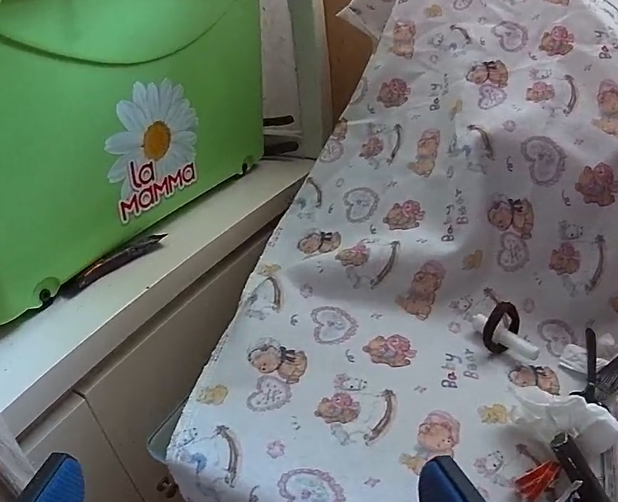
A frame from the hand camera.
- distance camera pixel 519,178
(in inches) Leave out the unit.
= 11.4
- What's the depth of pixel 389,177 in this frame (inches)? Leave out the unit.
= 14.4
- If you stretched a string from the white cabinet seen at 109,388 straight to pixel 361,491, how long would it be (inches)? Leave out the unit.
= 8.1
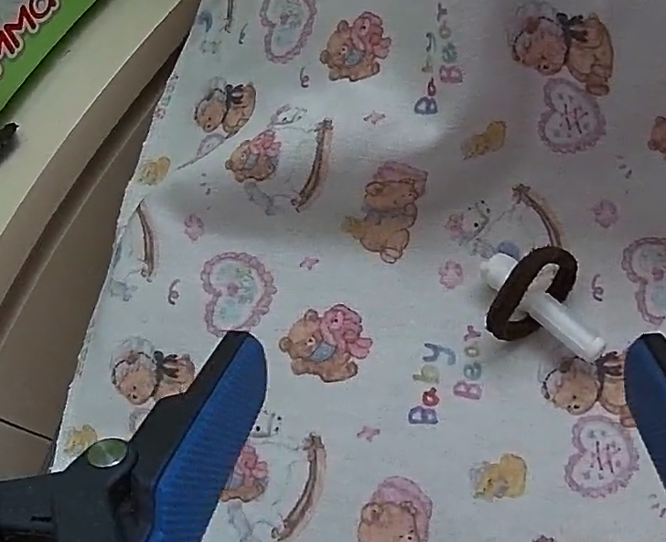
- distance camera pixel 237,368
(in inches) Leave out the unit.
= 4.2
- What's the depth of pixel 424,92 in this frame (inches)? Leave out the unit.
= 7.5
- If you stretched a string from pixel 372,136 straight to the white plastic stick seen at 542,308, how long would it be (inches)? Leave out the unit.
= 3.3
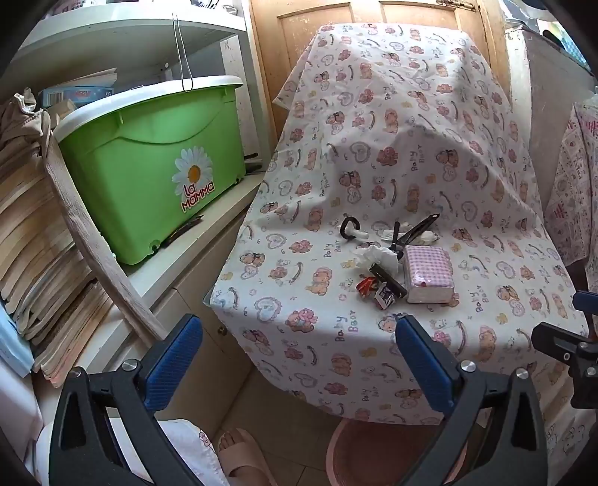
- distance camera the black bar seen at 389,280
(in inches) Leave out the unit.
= 9.0
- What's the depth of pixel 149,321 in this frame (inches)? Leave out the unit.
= 10.2
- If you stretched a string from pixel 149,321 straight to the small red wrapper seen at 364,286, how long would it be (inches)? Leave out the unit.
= 11.2
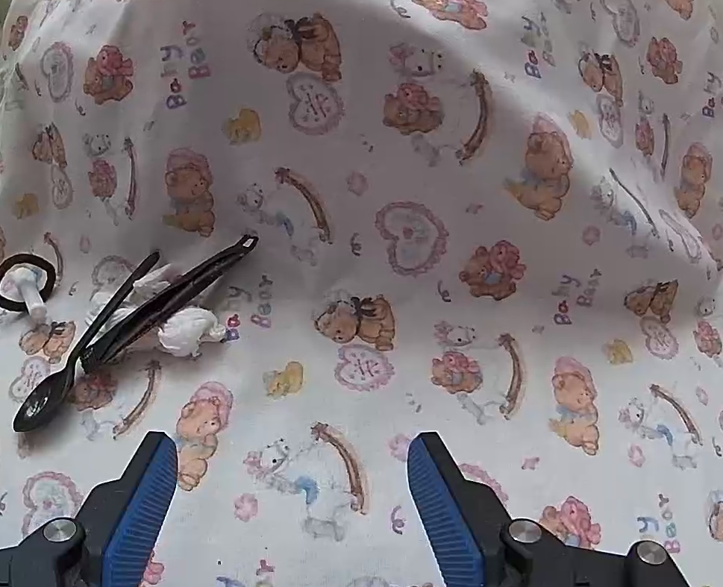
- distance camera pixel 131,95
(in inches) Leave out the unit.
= 7.2
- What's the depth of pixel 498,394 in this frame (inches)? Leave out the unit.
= 7.4
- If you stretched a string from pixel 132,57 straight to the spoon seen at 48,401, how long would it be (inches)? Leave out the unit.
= 6.4
